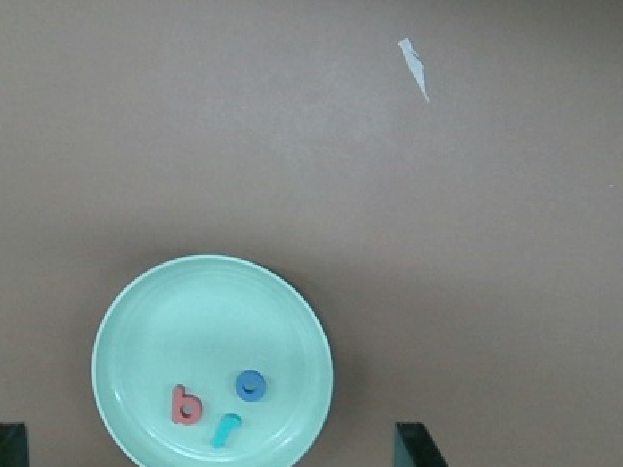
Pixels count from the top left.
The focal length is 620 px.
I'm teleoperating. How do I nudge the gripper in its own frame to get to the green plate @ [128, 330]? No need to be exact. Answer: It's 10 cm left, 8 cm down and 36 cm forward in the gripper's frame.
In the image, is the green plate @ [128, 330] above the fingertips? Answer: Yes.
